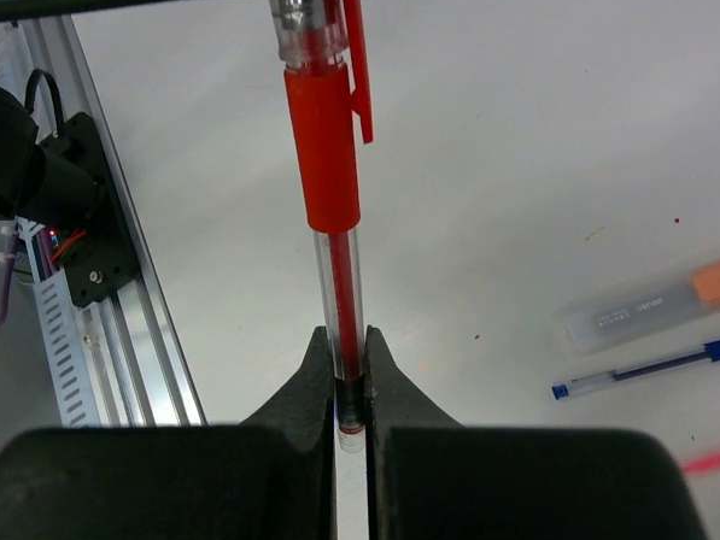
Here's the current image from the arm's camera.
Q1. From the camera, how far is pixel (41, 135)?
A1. 0.497 m.

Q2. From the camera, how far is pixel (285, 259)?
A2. 0.364 m.

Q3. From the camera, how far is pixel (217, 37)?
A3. 0.447 m.

